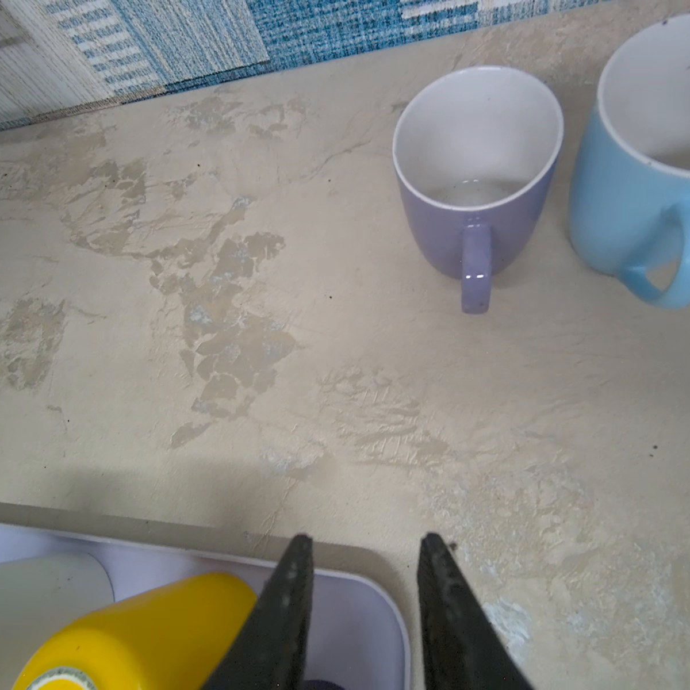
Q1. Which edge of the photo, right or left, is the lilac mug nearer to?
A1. Right.

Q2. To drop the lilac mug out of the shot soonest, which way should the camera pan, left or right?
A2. Left.

